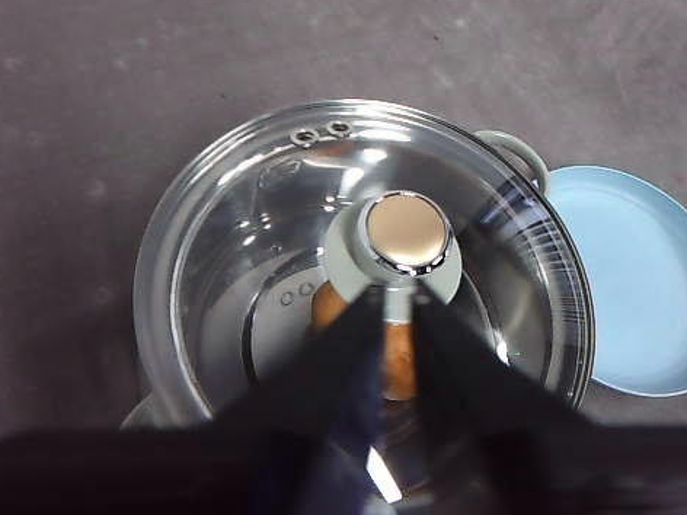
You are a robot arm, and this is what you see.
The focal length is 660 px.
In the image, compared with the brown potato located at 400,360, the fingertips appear higher.
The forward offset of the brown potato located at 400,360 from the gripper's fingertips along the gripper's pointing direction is 6.3 inches.
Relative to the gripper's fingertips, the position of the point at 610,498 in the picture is lower.
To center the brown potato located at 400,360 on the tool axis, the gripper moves 0.1 inches to the right and 5.3 inches down.
